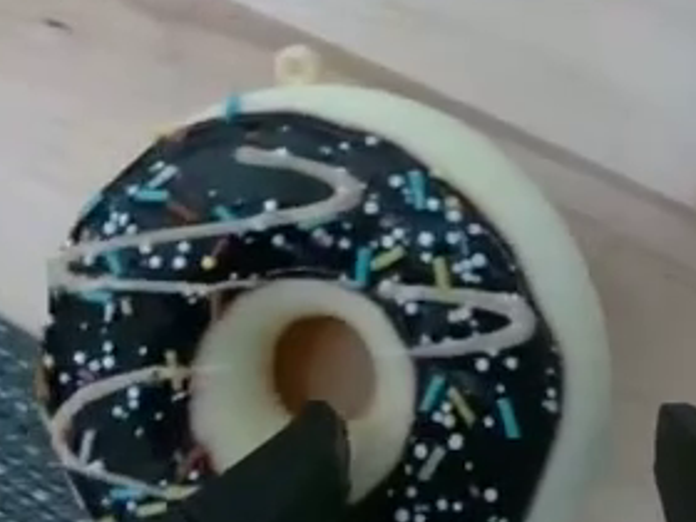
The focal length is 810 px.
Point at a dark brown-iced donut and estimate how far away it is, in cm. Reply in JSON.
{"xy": [463, 381], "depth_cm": 10.0}
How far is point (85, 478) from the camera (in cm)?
10.9
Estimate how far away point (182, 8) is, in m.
0.143
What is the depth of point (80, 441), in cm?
10.9
